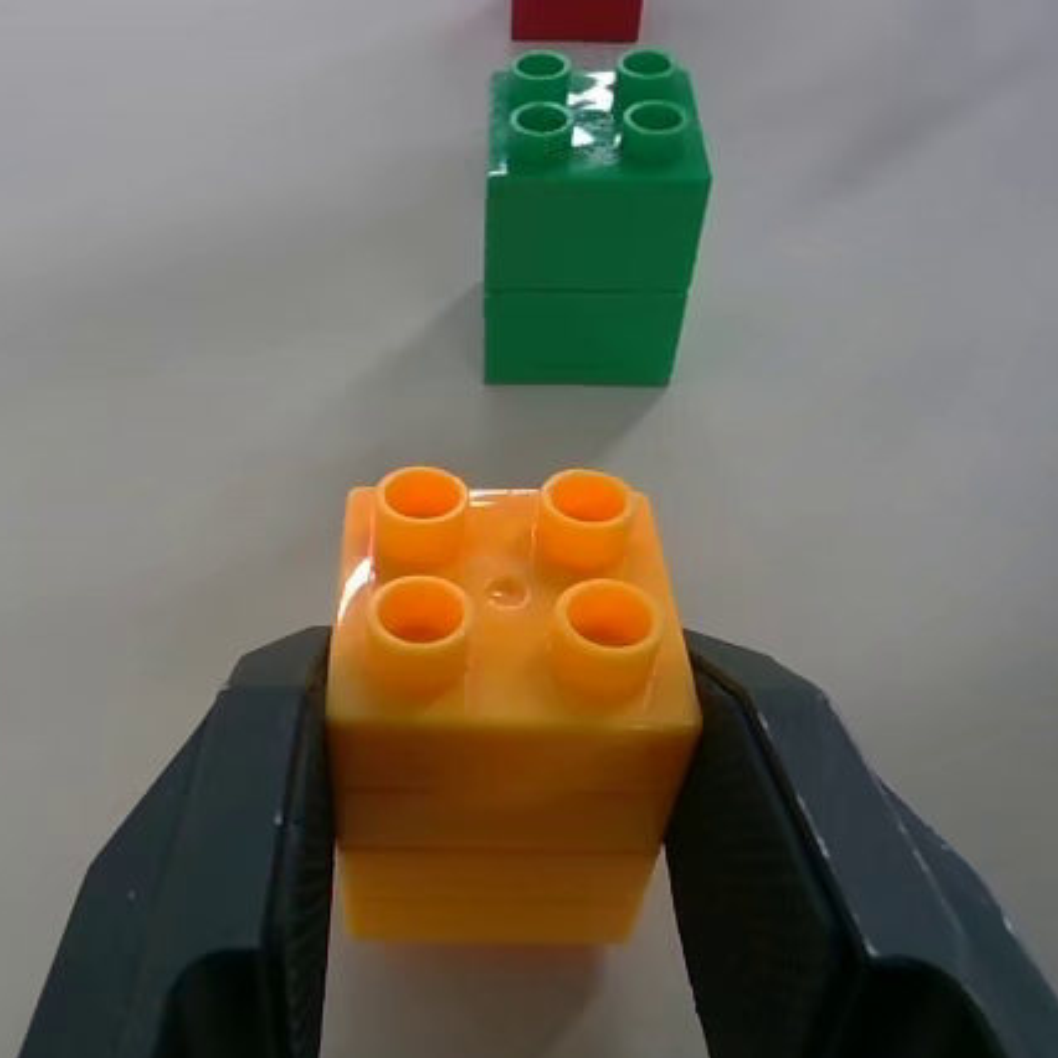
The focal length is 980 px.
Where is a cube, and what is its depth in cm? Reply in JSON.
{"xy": [510, 723], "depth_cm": 8.0}
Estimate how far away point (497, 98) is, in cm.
15.4
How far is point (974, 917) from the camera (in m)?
0.061
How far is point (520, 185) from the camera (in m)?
0.141
